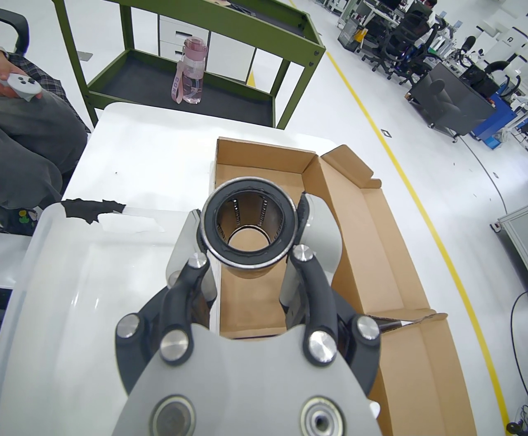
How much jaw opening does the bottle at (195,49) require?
About 7.3 cm.

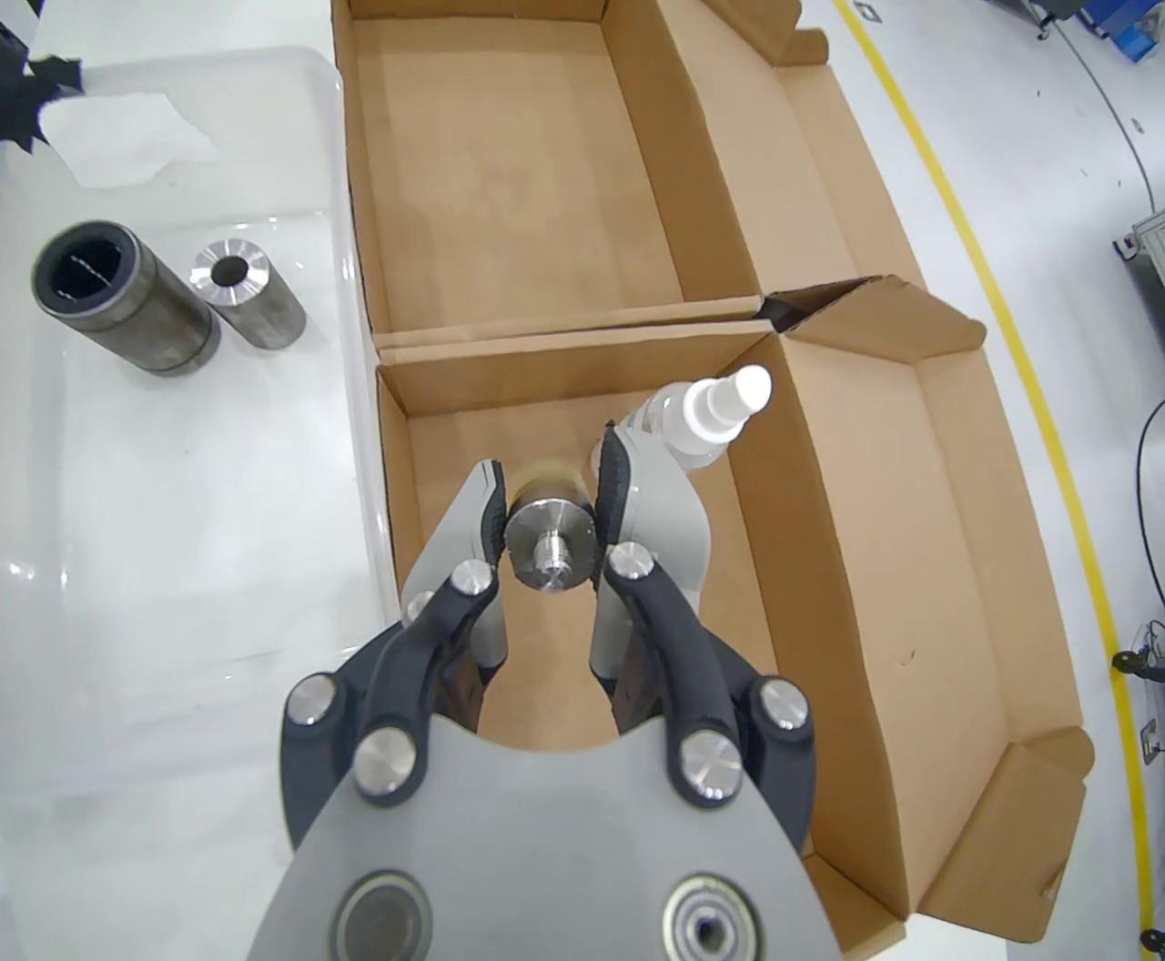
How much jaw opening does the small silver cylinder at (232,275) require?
About 3.6 cm.

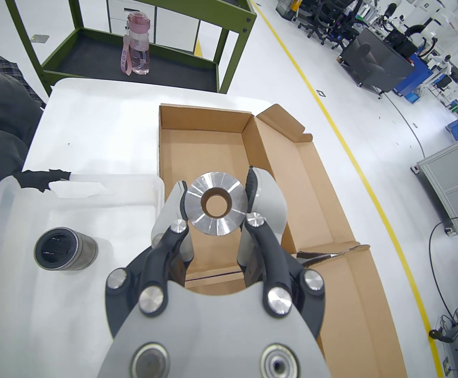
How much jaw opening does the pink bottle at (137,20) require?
About 7.3 cm.

